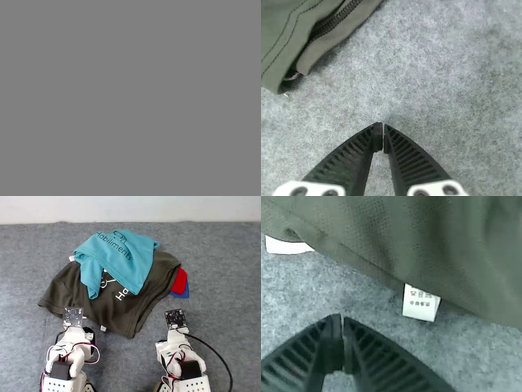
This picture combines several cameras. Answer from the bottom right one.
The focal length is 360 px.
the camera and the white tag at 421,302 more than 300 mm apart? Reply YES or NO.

NO

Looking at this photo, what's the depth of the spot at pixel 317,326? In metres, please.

0.124 m

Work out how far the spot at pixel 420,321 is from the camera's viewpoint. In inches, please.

6.5 in

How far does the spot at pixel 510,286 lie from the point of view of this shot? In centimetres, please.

15.2 cm

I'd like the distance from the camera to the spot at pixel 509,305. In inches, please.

6.1 in

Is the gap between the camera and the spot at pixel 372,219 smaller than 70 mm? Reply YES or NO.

NO

